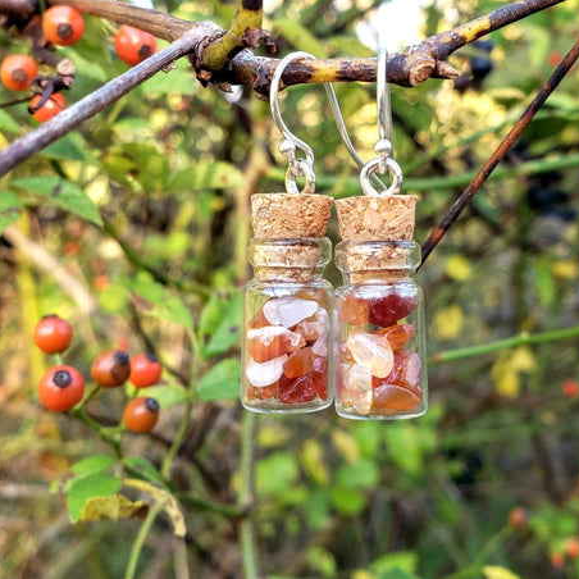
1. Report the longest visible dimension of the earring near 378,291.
0.043m
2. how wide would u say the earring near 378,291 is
0.010m
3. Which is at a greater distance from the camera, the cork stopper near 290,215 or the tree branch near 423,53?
the cork stopper
